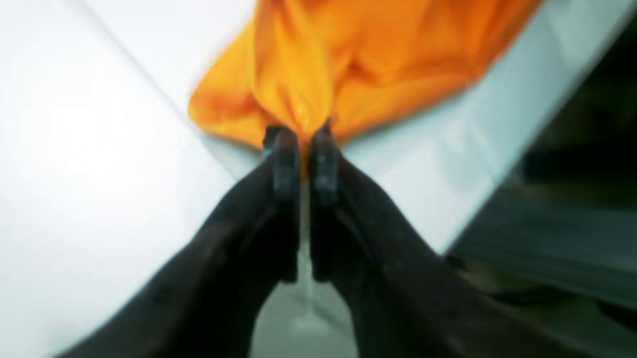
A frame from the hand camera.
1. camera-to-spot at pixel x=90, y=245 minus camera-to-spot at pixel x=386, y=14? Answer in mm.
approx. -33 mm
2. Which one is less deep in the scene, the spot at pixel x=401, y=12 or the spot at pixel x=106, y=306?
the spot at pixel x=106, y=306
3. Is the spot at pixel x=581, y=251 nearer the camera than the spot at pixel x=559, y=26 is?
no
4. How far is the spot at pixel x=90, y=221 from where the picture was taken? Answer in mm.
approx. 148 mm
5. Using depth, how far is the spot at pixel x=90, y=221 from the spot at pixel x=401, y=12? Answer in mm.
approx. 179 mm
